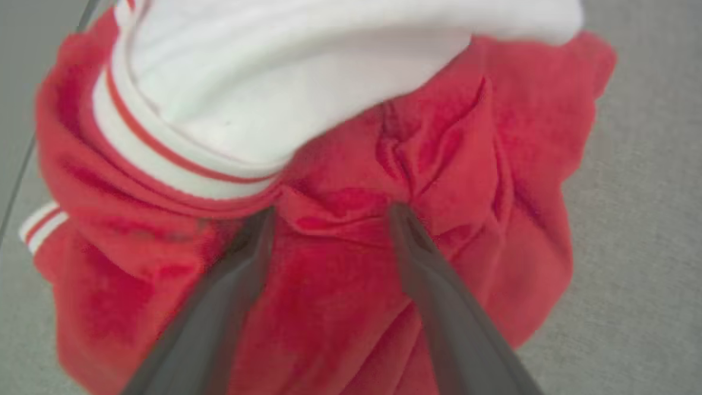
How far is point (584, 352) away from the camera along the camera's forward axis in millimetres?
129

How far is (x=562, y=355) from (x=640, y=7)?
7.08 inches

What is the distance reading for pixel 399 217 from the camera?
3.79 inches

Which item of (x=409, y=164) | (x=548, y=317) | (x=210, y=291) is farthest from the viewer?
(x=548, y=317)

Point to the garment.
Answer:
[334,273]

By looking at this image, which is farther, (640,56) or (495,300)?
(640,56)

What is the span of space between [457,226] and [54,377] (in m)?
0.214

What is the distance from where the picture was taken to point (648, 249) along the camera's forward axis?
132 mm

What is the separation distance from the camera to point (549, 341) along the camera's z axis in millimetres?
129

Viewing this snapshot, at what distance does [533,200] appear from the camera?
117 mm

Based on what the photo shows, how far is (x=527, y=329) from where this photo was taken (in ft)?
0.380

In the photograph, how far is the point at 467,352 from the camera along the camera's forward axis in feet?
0.193

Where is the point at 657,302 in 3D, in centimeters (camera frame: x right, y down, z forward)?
(14.2, 4.9, 13.0)

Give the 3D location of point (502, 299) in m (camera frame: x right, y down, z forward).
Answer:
(0.060, 0.040, 0.116)

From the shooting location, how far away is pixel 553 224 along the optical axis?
115 mm

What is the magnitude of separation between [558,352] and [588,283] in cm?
3.4

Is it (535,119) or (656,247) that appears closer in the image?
(535,119)

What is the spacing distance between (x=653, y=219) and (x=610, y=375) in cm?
7.4
